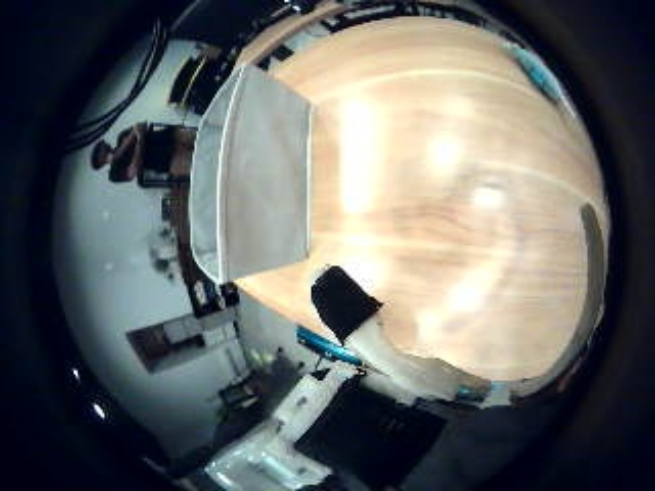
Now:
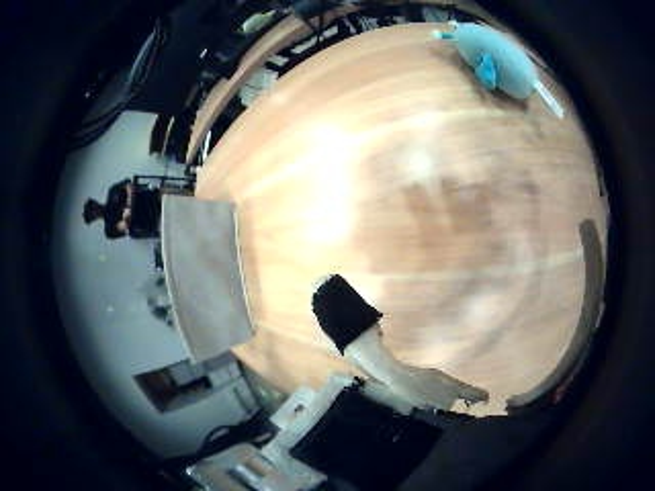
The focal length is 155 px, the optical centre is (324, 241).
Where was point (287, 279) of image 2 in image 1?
[394, 167]
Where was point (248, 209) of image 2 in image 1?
[335, 106]
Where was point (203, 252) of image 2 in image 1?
[275, 131]
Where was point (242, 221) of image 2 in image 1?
[321, 119]
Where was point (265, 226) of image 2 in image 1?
[363, 117]
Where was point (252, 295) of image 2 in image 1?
[321, 201]
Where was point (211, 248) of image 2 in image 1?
[285, 132]
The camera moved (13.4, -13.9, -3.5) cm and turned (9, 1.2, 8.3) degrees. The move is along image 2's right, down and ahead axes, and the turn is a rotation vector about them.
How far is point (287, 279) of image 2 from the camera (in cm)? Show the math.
Same point in image 1: (394, 167)
Lens distortion: too large to triangulate
Depth by eye: about 23.4 cm
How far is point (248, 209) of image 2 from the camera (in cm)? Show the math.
Same point in image 1: (335, 106)
Lens distortion: too large to triangulate
Depth by eye: about 28.8 cm
